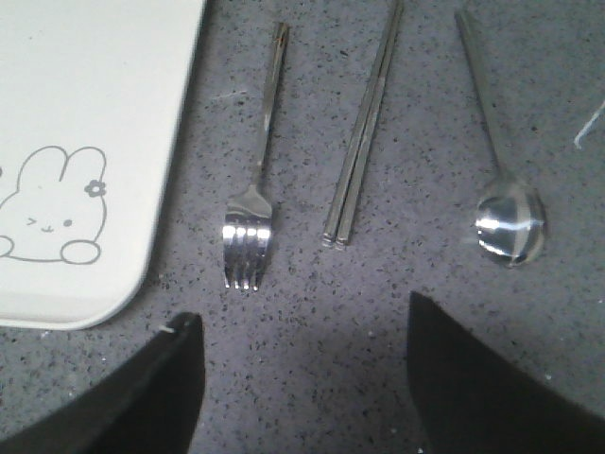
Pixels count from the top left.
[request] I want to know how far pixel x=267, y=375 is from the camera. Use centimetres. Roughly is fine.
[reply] 22 cm.
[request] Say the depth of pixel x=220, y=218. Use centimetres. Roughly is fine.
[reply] The depth is 25 cm.
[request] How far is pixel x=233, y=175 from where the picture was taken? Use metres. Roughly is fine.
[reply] Pixel x=233, y=175 sits about 0.27 m away.
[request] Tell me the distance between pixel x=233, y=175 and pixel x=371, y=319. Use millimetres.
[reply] They're about 110 mm apart.
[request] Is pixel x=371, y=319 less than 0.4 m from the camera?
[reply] Yes
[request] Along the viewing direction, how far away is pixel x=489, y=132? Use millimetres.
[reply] Around 273 mm.
